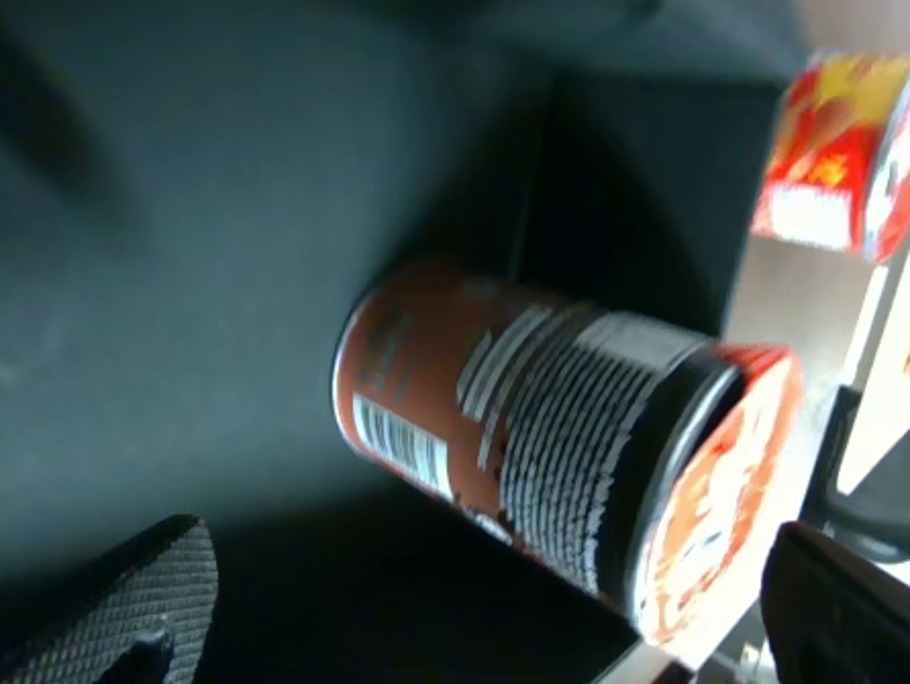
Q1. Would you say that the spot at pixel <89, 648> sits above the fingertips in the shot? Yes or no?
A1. No.

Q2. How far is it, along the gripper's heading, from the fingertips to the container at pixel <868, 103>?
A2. 146 mm.

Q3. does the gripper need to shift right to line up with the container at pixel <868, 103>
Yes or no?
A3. Yes.

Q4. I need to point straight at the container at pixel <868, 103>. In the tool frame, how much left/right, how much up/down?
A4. 121 mm right, 42 mm up.

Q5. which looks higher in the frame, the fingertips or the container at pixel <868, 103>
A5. The container at pixel <868, 103>.

